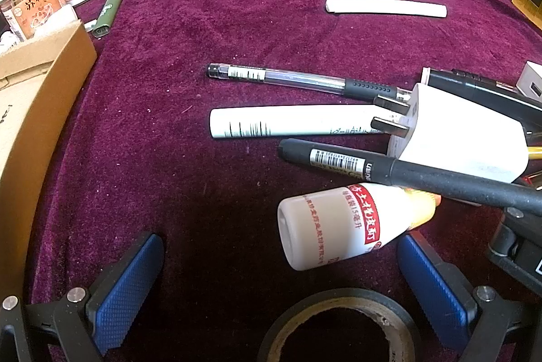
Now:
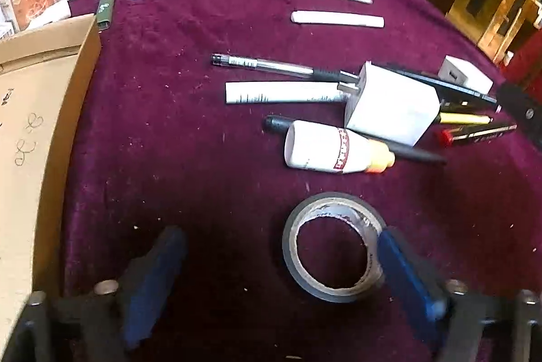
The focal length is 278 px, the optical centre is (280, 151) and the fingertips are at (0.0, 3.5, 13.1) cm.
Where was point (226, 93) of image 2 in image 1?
[211, 125]
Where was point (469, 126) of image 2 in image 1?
out of view
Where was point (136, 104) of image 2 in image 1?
[111, 135]
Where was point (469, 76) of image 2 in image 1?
out of view
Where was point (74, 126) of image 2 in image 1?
[47, 157]
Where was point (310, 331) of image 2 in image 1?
out of view
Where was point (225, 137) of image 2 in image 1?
[206, 190]
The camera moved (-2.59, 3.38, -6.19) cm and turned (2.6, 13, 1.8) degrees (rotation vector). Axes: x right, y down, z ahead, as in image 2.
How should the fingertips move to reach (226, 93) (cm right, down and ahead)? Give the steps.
Same point in image 1: (211, 125)
Lens distortion: small
Corrected for the turn = (211, 125) rotated by (-2.6, -13, -1.8) degrees = (138, 139)
Parallax in x = 138 - 226 = -88 px
Pixels from centre = 138 - 280 = -142 px
Depth = (focal length * move right - pixels from centre * move ahead) / parallax = (278 * (-2.59) - (-142) * (-6.19)) / (-88) = (-720.02 - 878.98) / (-88) = -1599 / (-88) = 18.2 cm
Right of the camera = (x - centre x) * depth / focal length = (226 - 280) * 18.2 / 278 = -3.5 cm
Down from the camera = (y - centre y) * depth / focal length = (93 - 151) * 18.2 / 278 = -3.8 cm
Offset = (right, down, depth) - fingertips = (-3.5, -3.8, 18.2) - (0.0, 3.5, 13.1) = (-3.5, -7.3, 5.1) cm
Between the fingers? no
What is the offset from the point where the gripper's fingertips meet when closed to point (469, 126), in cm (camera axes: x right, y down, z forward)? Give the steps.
Same point in image 1: out of view, so can't triangulate
Estimated depth ≈ 21.0 cm
Right of the camera ≈ 17.1 cm
Down from the camera ≈ -2.2 cm
Offset = (right, down, depth) - fingertips = (17.1, -2.2, 21.0) - (0.0, 3.5, 13.1) = (17.1, -5.7, 7.9) cm
Between the fingers? no
